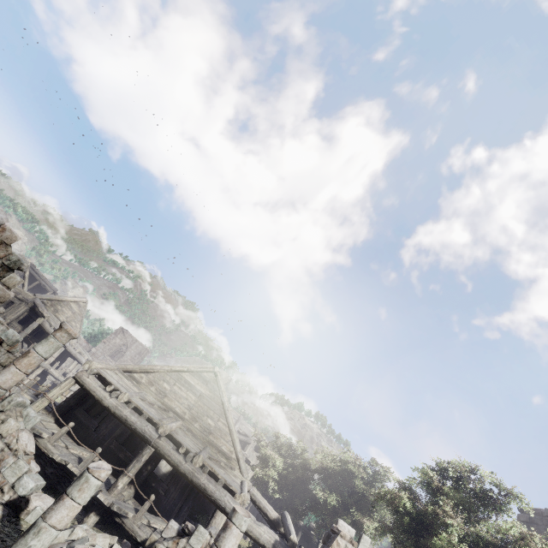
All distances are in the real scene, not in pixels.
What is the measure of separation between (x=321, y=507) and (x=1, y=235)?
25.9 metres

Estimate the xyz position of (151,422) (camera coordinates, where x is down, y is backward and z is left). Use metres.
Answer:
(7.13, -13.15, 5.86)

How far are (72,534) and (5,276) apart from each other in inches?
297

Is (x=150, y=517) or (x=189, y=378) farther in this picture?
(x=189, y=378)

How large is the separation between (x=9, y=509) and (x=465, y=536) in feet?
48.7

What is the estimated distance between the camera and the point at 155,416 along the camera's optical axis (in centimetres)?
1190

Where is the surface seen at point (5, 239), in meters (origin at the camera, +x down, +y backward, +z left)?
(-0.95, -7.47, 7.32)

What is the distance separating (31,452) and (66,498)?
12.8 feet

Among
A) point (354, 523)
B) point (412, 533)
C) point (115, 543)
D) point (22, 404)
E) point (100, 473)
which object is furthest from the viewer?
point (354, 523)

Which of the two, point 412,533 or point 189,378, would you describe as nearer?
point 412,533

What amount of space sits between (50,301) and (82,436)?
18.0 metres

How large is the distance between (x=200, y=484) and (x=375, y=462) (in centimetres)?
1587

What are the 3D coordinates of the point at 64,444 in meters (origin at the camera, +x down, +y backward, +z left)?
(6.59, -10.57, 8.08)

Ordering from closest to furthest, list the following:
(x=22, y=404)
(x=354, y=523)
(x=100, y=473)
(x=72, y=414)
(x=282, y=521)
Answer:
(x=100, y=473) < (x=22, y=404) < (x=282, y=521) < (x=72, y=414) < (x=354, y=523)

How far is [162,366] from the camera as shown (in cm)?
1490

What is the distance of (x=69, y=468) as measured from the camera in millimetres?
9531

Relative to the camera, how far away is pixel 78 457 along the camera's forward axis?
10.6 meters

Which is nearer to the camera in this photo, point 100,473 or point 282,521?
point 100,473

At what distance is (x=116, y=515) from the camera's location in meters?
9.49

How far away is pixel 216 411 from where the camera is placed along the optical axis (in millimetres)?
14234

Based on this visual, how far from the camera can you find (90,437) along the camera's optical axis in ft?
40.3

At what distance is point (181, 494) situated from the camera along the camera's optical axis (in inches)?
472

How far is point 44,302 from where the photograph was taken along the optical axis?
24.5m
